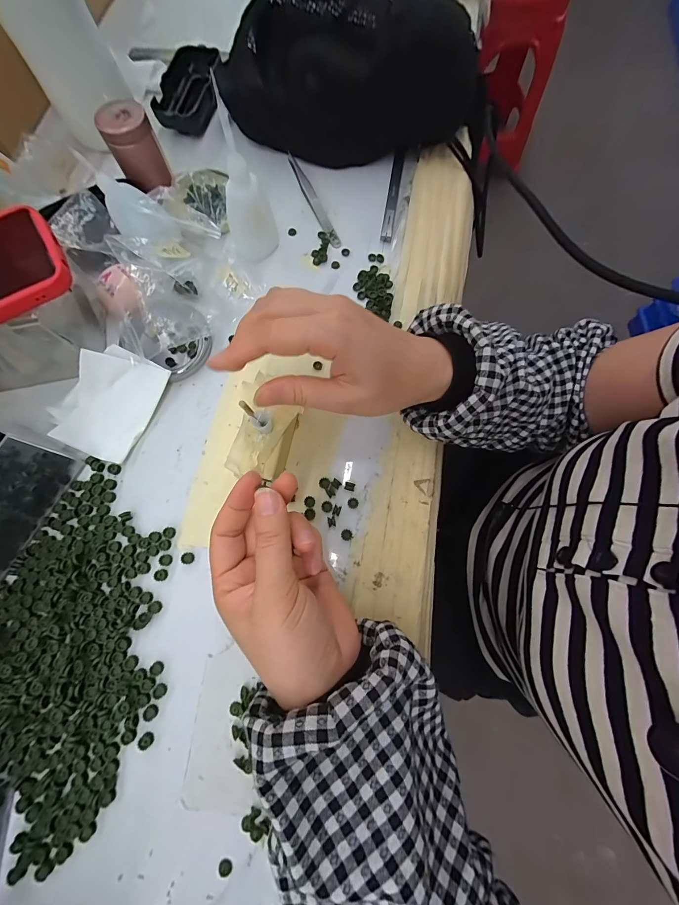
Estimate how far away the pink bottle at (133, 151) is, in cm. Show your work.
Edge pixels: (111, 101), (153, 190)
Actual size across the line of sight ≈ 9.3 cm
Apparent size = √((153 − 111)² + (190 − 101)²) = 98 px
Focal length ≈ 330 px
Depth = focal length × actual size ÷ apparent size = 330 × 9.3 ÷ 98 = 31.3 cm
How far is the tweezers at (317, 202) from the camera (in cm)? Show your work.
Edge pixels: (289, 154), (338, 248)
Actual size across the line of sight ≈ 11.1 cm
Apparent size = √((338 − 289)² + (248 − 154)²) = 106 px
Depth = focal length × actual size ÷ apparent size = 330 × 11.1 ÷ 106 = 34.6 cm
